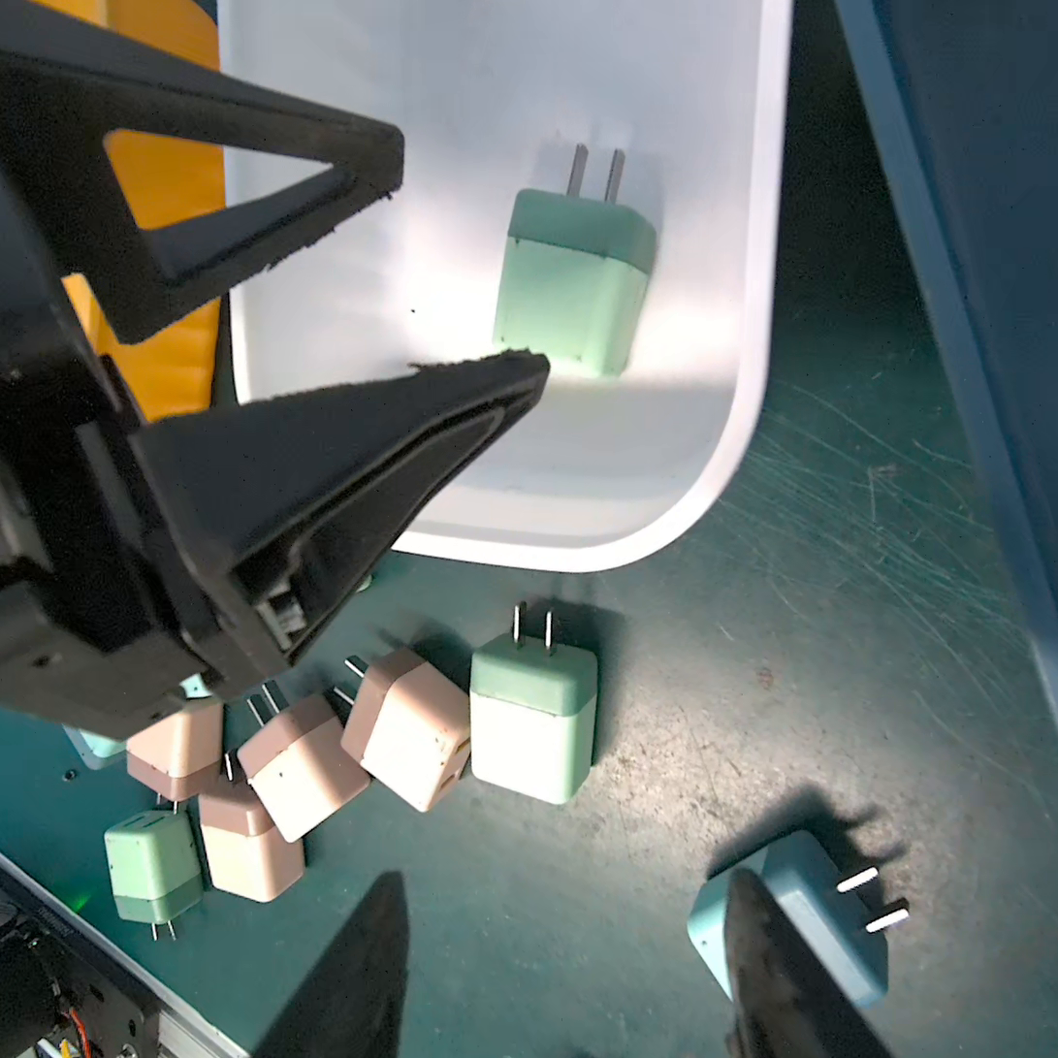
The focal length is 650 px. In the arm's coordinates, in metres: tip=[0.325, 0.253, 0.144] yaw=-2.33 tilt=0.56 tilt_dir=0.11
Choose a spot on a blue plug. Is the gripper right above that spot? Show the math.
Blue plug: pixel (818, 907)
Where the gripper would land: (742, 678)
Gap right in the picture ≈ 0.028 m
Gap up in the picture ≈ -0.054 m
Picture right, in the arm's axes = (cos(yaw), sin(yaw)) = (cos(-2.33), sin(-2.33)) = (-0.688, -0.725)
Picture up, in the arm's axes = (-sin(yaw), cos(yaw)) = (0.725, -0.688)
Move = gap right * picture right + gap up * picture up = 0.028 * (-0.688, -0.725) + (-0.054) * (0.725, -0.688) = (-0.058, 0.017) m
Target = tip + move = (0.325, 0.253) + (-0.058, 0.017) = (0.267, 0.270) m
Length of the move = sqrt((-0.058)^2 + 0.017^2) = 0.060 m
Lined up (within 0.02 m)? 0.060 >= 0.02, so no
